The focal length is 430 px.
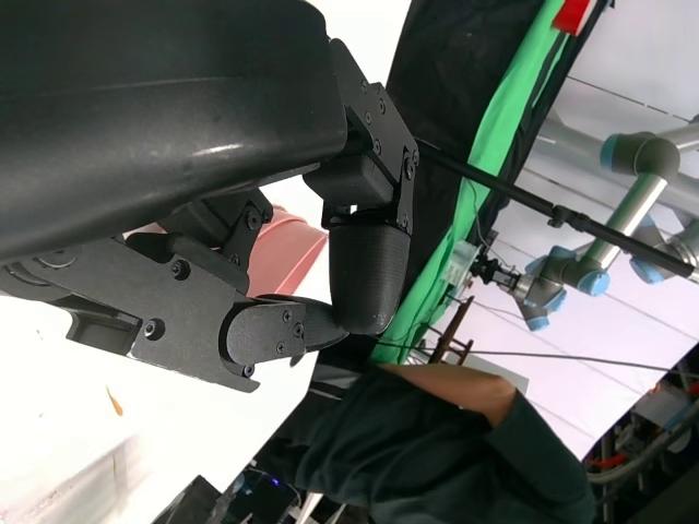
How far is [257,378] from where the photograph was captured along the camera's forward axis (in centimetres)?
59.7

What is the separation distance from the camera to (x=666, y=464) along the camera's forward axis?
10.928 feet

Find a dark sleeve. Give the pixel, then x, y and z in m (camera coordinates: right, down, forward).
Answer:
[437,448], at (0.170, 0.386, 0.894)

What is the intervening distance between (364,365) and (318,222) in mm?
571

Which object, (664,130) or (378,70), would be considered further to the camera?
(664,130)

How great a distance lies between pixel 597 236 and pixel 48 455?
2.533 feet

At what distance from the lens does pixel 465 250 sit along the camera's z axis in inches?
41.45

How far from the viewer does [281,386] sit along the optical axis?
726 millimetres

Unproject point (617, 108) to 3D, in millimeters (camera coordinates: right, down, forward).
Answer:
(996, -585, 1630)

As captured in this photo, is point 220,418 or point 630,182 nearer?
point 220,418

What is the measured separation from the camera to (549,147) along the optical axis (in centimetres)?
151.1

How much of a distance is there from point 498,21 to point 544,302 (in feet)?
2.759

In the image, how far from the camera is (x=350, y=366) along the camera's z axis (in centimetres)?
101.3

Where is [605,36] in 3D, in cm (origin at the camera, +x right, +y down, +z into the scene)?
(90.2, -81.5, 154.6)

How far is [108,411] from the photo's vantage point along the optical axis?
0.333m

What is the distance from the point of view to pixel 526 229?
1.915m

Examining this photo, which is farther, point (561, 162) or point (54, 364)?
point (561, 162)

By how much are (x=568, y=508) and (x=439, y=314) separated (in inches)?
27.45

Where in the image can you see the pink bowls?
(286, 249)
